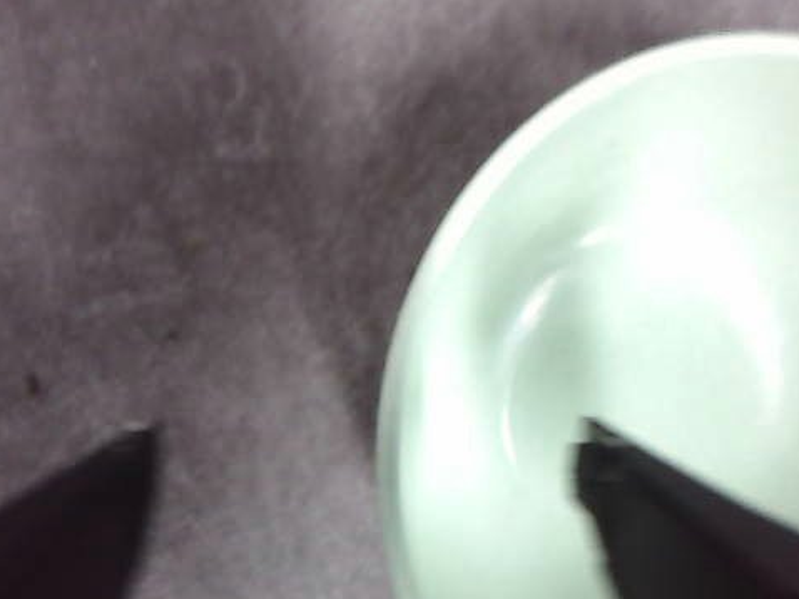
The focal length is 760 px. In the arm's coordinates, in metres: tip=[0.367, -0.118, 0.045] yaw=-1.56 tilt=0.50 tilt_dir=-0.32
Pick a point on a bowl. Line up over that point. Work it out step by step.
Bowl: pixel (689, 275)
Spot straight below the gripper: (367, 445)
Gap right in the picture ≈ 0.081 m
Gap up in the picture ≈ 0.035 m
Picture right, in the arm's axes = (cos(yaw), sin(yaw)) = (cos(-1.56), sin(-1.56)) = (0.011, -1.000)
Picture up, in the arm's axes = (-sin(yaw), cos(yaw)) = (1.000, 0.011)
Move = gap right × picture right + gap up × picture up = 0.081 × (0.011, -1.000) + 0.035 × (1.000, 0.011) = (0.036, -0.081) m
New position = tip + move = (0.367, -0.118) + (0.036, -0.081) = (0.403, -0.199) m
Length of the move = √(0.036² + (-0.081)²) = 0.089 m
Lined up before the move (within 0.02 m)? 0.089 ≥ 0.02, so no
